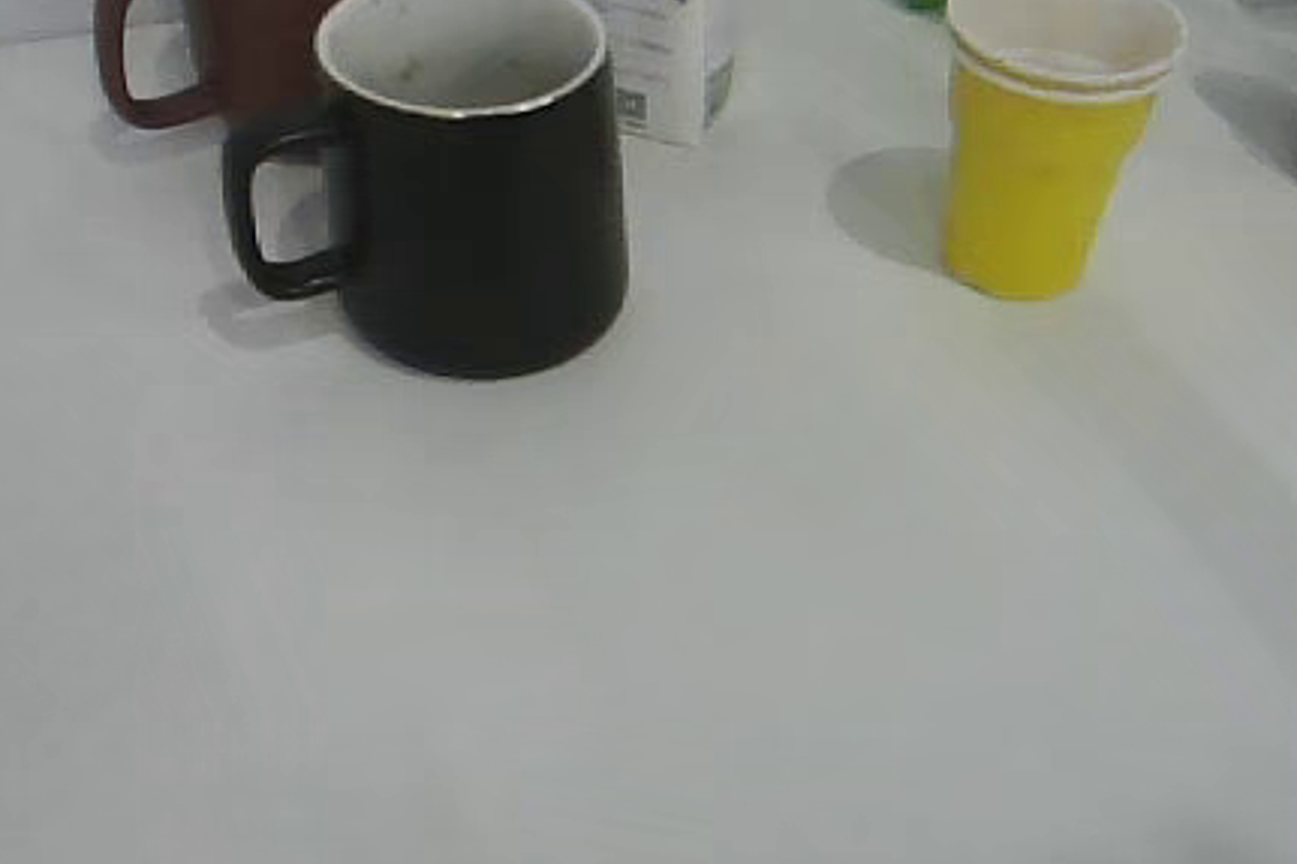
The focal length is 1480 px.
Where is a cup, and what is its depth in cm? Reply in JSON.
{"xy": [461, 130], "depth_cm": 38.7}
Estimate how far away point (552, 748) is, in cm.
35.1
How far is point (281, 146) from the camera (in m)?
0.400
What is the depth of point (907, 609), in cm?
38.7
